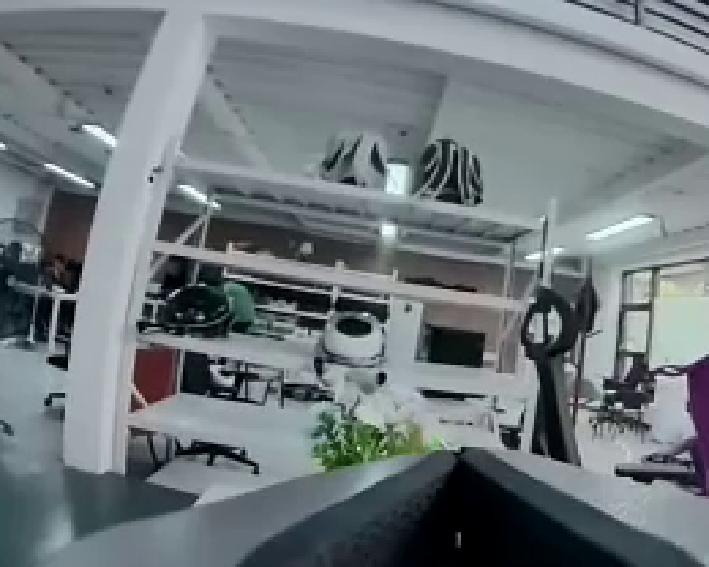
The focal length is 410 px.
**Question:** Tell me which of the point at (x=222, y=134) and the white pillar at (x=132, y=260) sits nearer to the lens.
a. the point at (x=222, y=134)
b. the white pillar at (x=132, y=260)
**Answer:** b

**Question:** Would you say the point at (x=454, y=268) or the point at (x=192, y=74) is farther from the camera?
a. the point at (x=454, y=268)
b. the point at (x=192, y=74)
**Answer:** a

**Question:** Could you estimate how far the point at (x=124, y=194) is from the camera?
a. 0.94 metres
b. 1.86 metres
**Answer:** b

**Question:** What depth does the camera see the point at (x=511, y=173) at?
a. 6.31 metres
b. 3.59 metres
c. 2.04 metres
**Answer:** b

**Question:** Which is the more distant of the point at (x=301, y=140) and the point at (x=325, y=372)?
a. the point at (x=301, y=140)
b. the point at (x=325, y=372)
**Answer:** a

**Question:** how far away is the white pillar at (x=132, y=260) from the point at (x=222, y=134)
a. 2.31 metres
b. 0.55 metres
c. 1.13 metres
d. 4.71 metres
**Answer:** a

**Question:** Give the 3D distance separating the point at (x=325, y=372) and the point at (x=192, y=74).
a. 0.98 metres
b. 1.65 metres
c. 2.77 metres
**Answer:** b

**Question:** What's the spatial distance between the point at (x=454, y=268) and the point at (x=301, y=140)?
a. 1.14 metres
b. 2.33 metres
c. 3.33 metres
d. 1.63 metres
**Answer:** c

